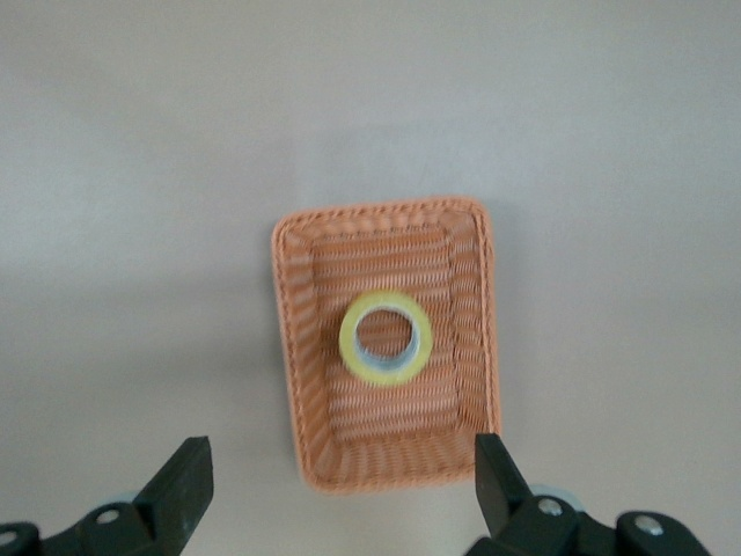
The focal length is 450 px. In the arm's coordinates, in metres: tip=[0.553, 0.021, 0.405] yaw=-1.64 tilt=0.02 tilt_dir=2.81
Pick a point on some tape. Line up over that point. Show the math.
Tape: at (384, 371)
Spot straight below the gripper: (362, 286)
Offset right in the picture ≈ 0.026 m
Offset up in the picture ≈ -0.101 m
Picture right, in the arm's axes = (cos(yaw), sin(yaw)) = (cos(-1.64), sin(-1.64)) = (-0.069, -0.998)
Picture up, in the arm's axes = (-sin(yaw), cos(yaw)) = (0.998, -0.069)
Move = offset right * picture right + offset up * picture up = 0.026 * (-0.069, -0.998) + (-0.101) * (0.998, -0.069) = (-0.103, -0.019) m
Target = tip + move = (0.553, 0.021) + (-0.103, -0.019) = (0.450, 0.002) m
Length of the move = sqrt((-0.103)^2 + (-0.019)^2) = 0.105 m
Lined up to begin with (within 0.02 m)? 0.105 >= 0.02, so no
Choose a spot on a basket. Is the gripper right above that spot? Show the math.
Basket: at (366, 437)
Spot straight below the gripper: (362, 286)
Offset right in the picture ≈ 0.002 m
Offset up in the picture ≈ -0.200 m
Picture right, in the arm's axes = (cos(yaw), sin(yaw)) = (cos(-1.64), sin(-1.64)) = (-0.069, -0.998)
Picture up, in the arm's axes = (-sin(yaw), cos(yaw)) = (0.998, -0.069)
Move = offset right * picture right + offset up * picture up = 0.002 * (-0.069, -0.998) + (-0.200) * (0.998, -0.069) = (-0.200, 0.012) m
Target = tip + move = (0.553, 0.021) + (-0.200, 0.012) = (0.353, 0.033) m
Length of the move = sqrt((-0.200)^2 + 0.012^2) = 0.200 m
Lined up (within 0.02 m)? 0.200 >= 0.02, so no
